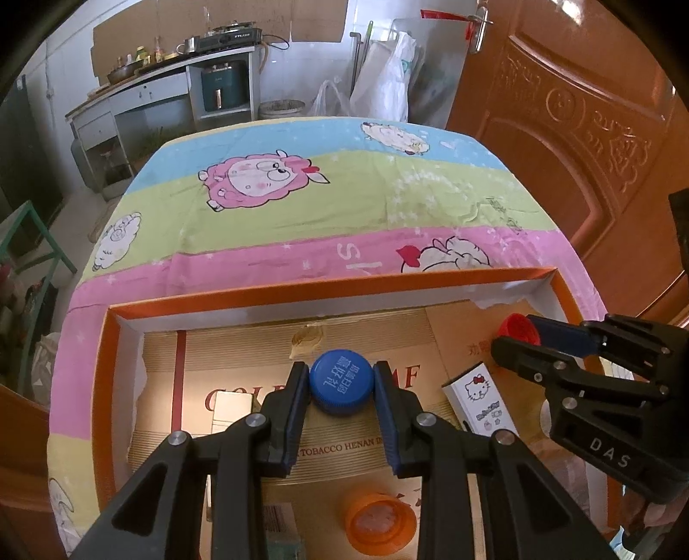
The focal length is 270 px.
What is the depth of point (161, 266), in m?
0.16
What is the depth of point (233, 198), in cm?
20.7
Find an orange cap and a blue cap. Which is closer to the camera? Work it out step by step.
Orange cap: pixel (379, 521), depth ≈ 8.9 cm
Blue cap: pixel (340, 378), depth ≈ 11.1 cm
Comparison: 8.9 < 11.1
Closer to the camera: orange cap
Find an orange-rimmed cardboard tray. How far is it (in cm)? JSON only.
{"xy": [166, 353], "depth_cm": 12.6}
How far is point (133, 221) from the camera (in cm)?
18.7
